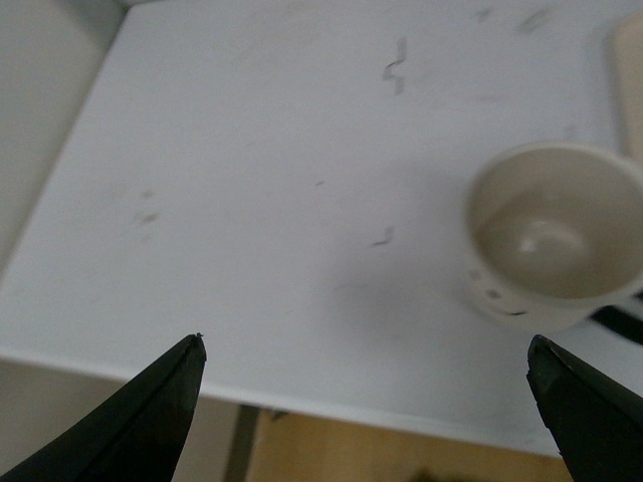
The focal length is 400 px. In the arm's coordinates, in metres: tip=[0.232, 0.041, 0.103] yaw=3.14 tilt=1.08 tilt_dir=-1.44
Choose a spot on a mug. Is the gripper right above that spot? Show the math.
Mug: pixel (552, 236)
Spot straight below the gripper: (394, 425)
Error right in the picture ≈ 0.114 m
Error up in the picture ≈ 0.109 m
Picture right, in the arm's axes = (cos(yaw), sin(yaw)) = (cos(3.14), sin(3.14)) = (-1.000, 0.002)
Picture up, in the arm's axes = (-sin(yaw), cos(yaw)) = (-0.002, -1.000)
Move = error right * picture right + error up * picture up = 0.114 * (-1.000, 0.002) + 0.109 * (-0.002, -1.000) = (-0.114, -0.109) m
Goal = tip + move = (0.232, 0.041) + (-0.114, -0.109) = (0.118, -0.068) m
Distance to move = sqrt((-0.114)^2 + (-0.109)^2) = 0.158 m
Lined up (within 0.02 m)? 0.158 >= 0.02, so no
